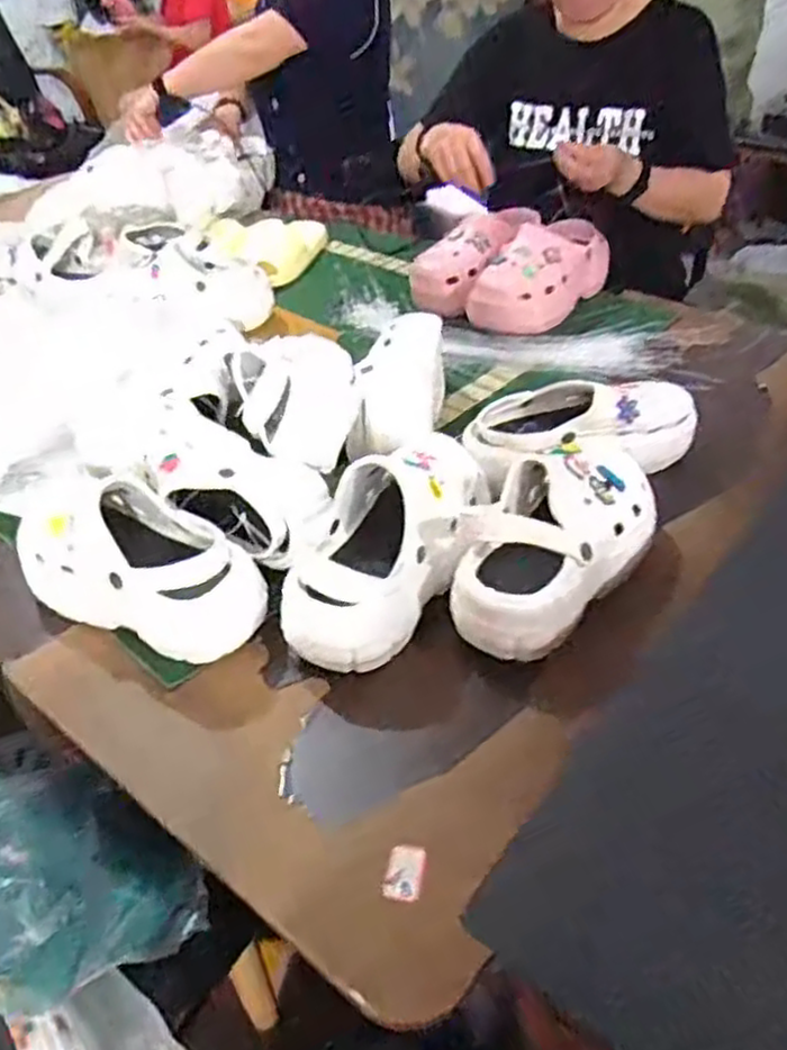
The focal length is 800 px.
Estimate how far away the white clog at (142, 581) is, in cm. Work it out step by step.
Endpoints: (22, 518), (267, 613)
Actual size ≈ 23.0 cm
Size in pixels = sqrt((267 - 22)^2 + (613 - 518)^2) = 263 px
Distance = focal length * actual size / size in pixels = 800 * 23.0 / 263 = 70.0 cm
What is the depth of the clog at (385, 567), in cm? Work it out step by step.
Endpoints: (449, 436), (320, 668)
Actual size ≈ 23.3 cm
Size in pixels = sqrt((449 - 320)^2 + (668 - 436)^2) = 265 px
Distance = focal length * actual size / size in pixels = 800 * 23.3 / 265 = 70.3 cm
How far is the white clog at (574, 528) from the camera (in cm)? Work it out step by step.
Endpoints: (630, 455), (458, 633)
Actual size ≈ 21.5 cm
Size in pixels = sqrt((630 - 458)^2 + (633 - 455)^2) = 248 px
Distance = focal length * actual size / size in pixels = 800 * 21.5 / 248 = 69.4 cm
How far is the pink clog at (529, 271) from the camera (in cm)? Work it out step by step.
Endpoints: (589, 222), (490, 332)
Actual size ≈ 20.9 cm
Size in pixels = sqrt((589 - 490)^2 + (332 - 222)^2) = 148 px
Distance = focal length * actual size / size in pixels = 800 * 20.9 / 148 = 113.0 cm
